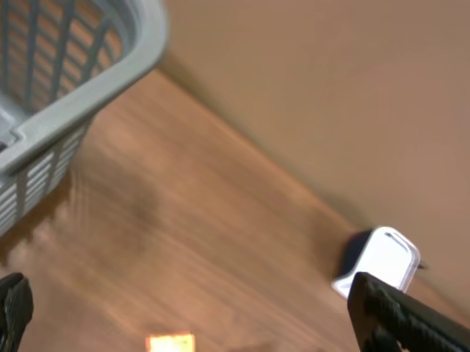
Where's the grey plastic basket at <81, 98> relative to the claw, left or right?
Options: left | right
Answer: left
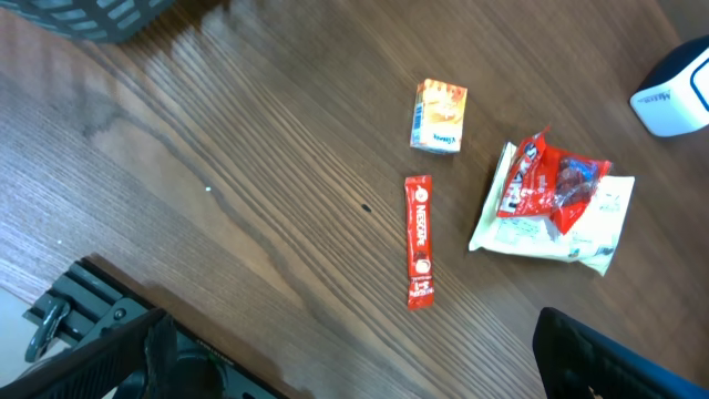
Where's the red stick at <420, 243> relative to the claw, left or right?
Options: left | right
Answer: right
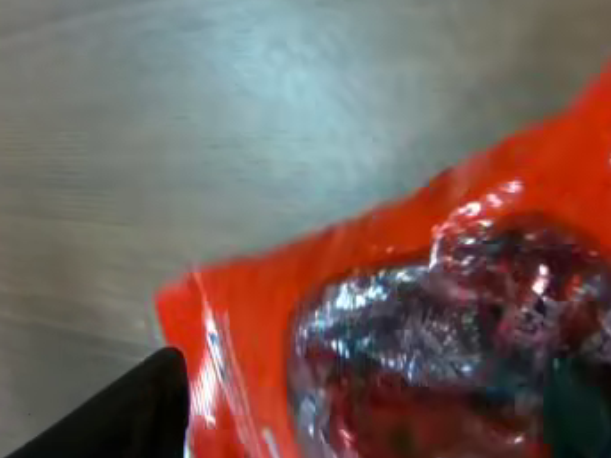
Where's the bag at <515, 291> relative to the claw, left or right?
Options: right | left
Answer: right
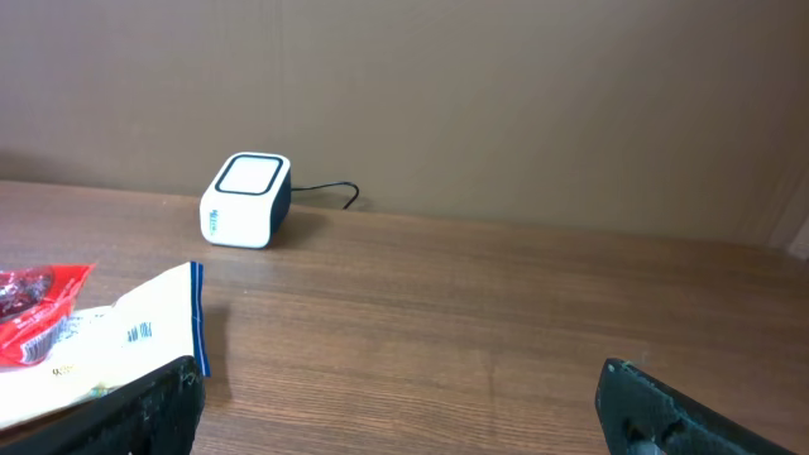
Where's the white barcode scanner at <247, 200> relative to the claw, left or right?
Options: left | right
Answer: left
